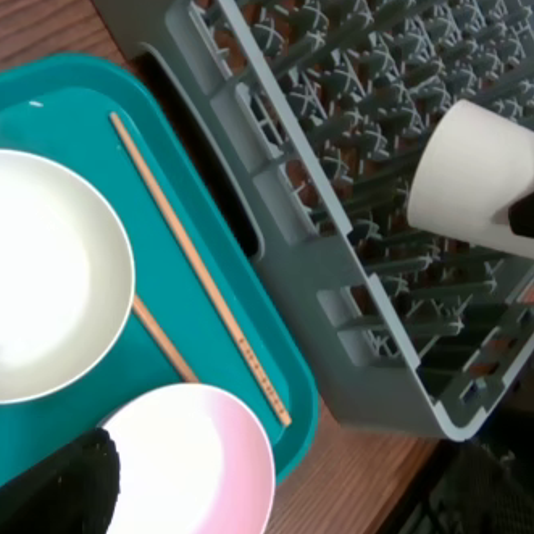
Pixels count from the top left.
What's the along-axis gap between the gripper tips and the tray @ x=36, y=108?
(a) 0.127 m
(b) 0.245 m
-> b
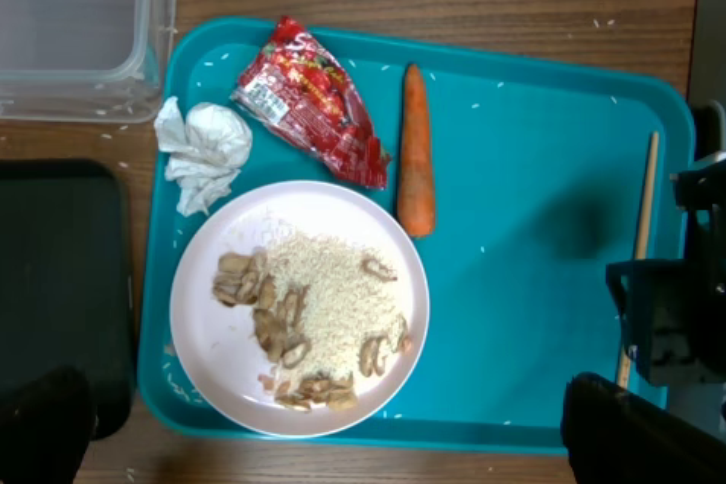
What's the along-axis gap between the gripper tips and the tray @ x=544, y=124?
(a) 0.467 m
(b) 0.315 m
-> b
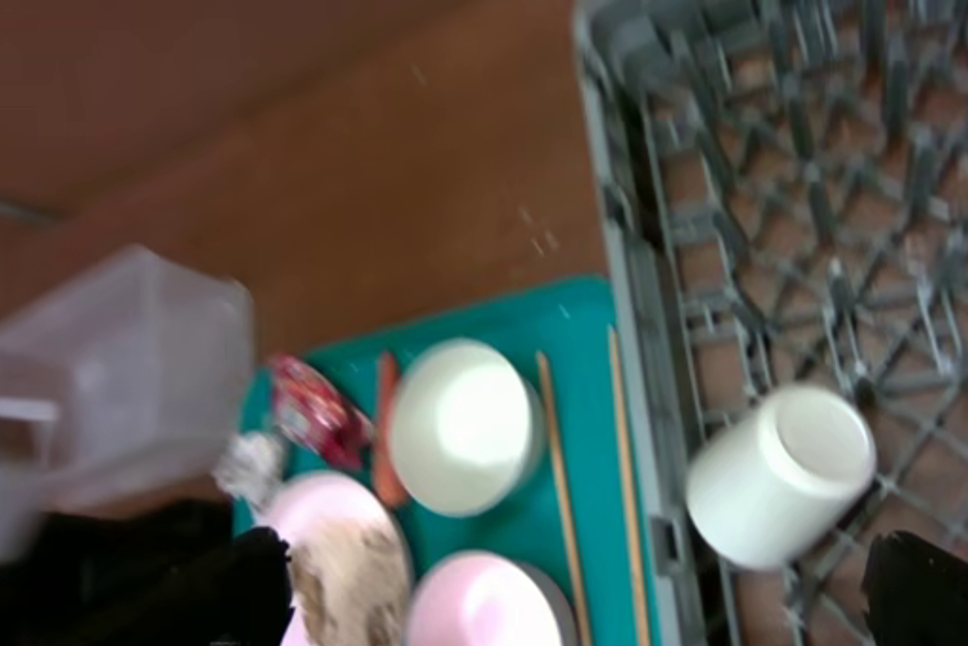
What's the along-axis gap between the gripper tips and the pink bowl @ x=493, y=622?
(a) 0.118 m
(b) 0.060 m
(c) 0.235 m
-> c
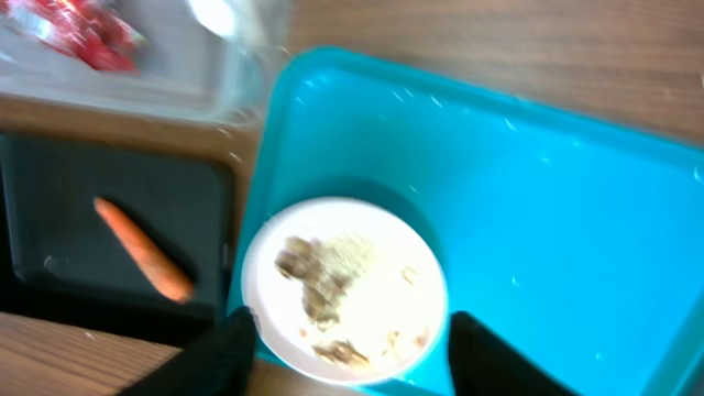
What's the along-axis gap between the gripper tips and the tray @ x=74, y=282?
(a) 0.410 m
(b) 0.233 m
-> b
